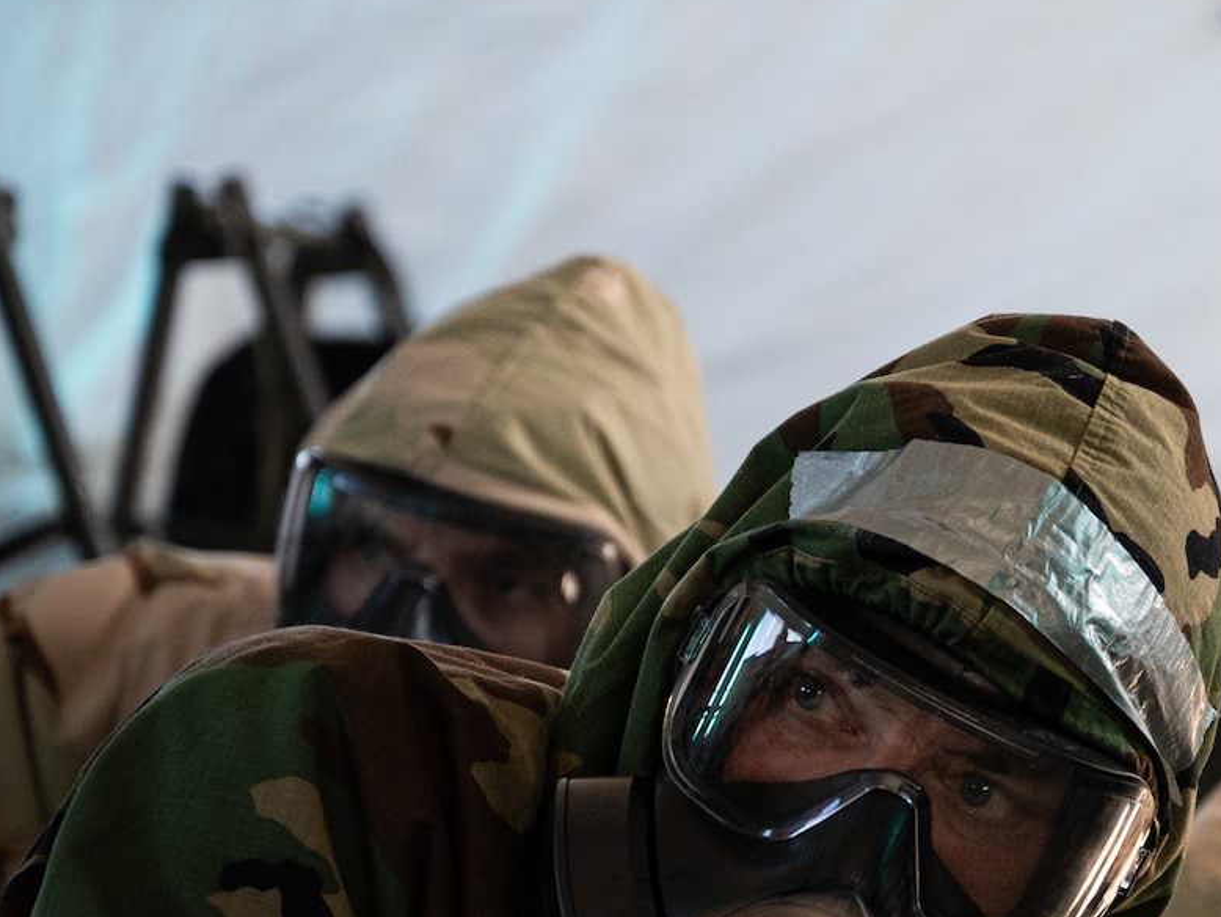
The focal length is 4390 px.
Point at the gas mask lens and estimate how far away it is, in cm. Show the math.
Position in the image: (917, 759)
Edges: (685, 664), (1124, 884)
Apparent span = sqrt((1124 - 685)^2 + (884 - 664)^2) = 491 px
Actual span ≈ 16.9 cm
Distance = focal length * actual span / apparent span = 4390 * 16.9 / 491 = 151.1 cm
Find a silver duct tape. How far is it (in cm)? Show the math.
Position in the image: (1024, 567)
Edges: (801, 451), (1212, 705)
Apparent span = sqrt((1212 - 801)^2 + (705 - 451)^2) = 483 px
Actual span ≈ 16.7 cm
Distance = focal length * actual span / apparent span = 4390 * 16.7 / 483 = 151.8 cm
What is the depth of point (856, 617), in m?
1.52
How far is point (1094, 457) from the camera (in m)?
1.56
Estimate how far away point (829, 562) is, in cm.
151.3
